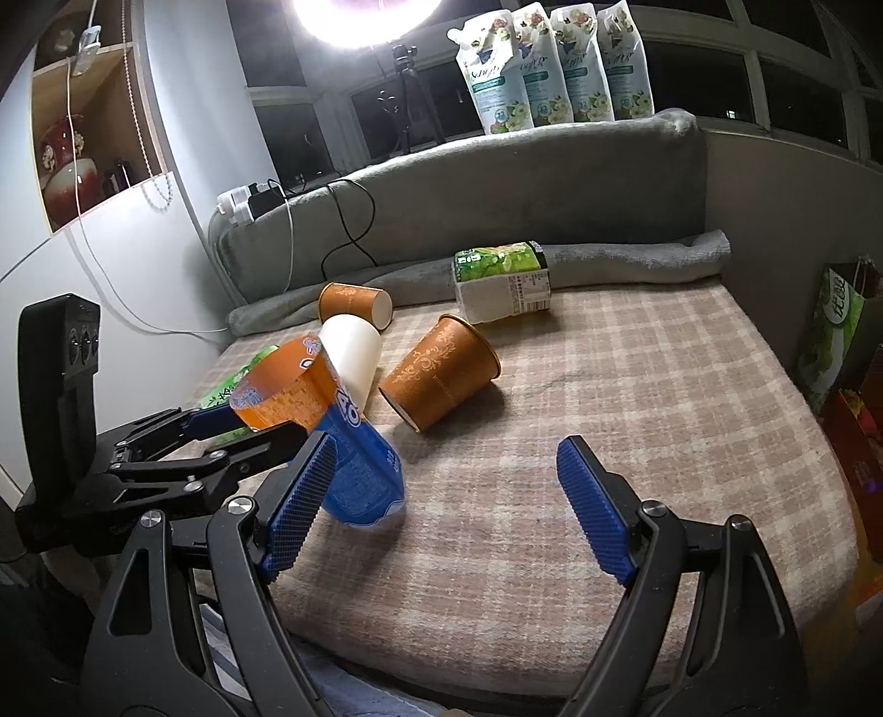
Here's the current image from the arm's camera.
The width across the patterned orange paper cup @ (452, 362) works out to 58mm.
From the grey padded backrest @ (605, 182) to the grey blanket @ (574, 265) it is 117mm.
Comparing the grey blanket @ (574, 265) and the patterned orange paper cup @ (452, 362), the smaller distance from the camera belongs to the patterned orange paper cup.
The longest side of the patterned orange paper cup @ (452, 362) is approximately 87mm.
